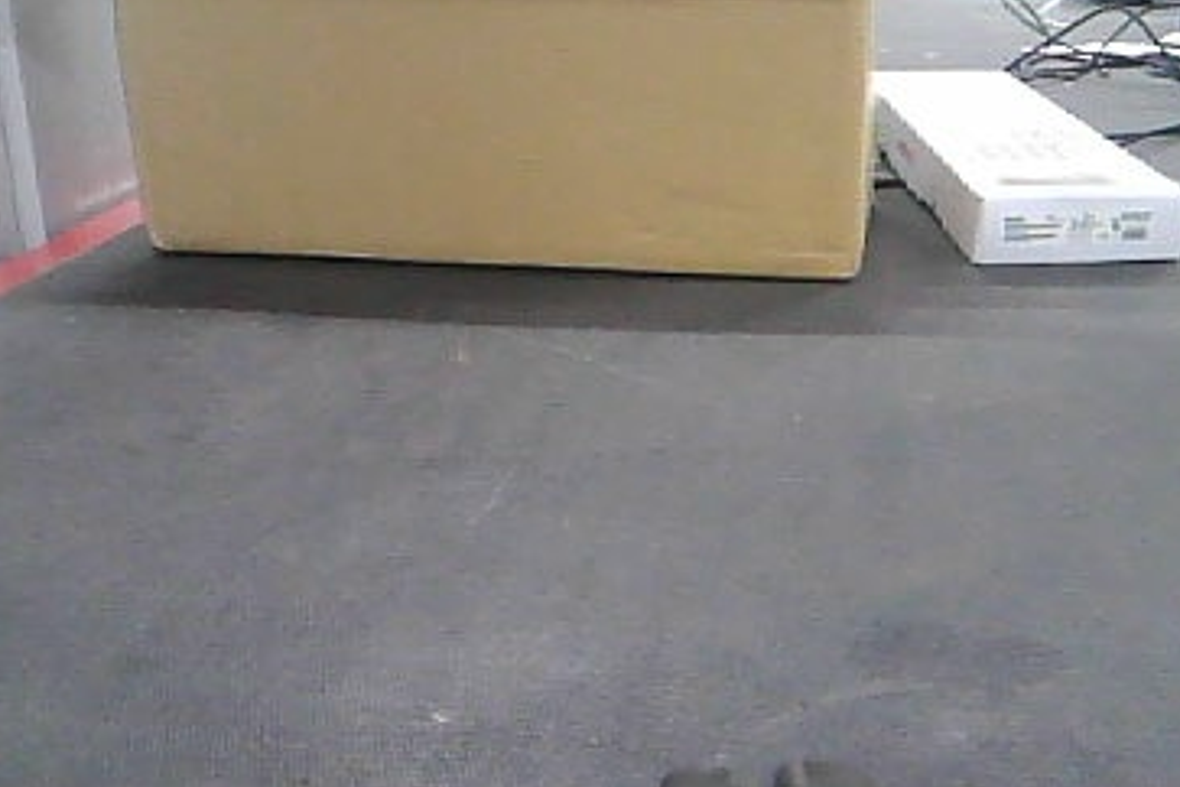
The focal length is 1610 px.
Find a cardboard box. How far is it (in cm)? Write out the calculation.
Position in the image: (576, 56)
Edges: (122, 52), (869, 65)
Size in the image = √((869 - 122)² + (65 - 52)²) = 747 px
Physical size ≈ 45.1 cm
Depth = focal length × physical size / size in the image = 1610 × 45.1 / 747 = 97.2 cm
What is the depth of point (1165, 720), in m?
0.495
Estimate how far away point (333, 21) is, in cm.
95.9
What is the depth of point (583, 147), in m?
0.973
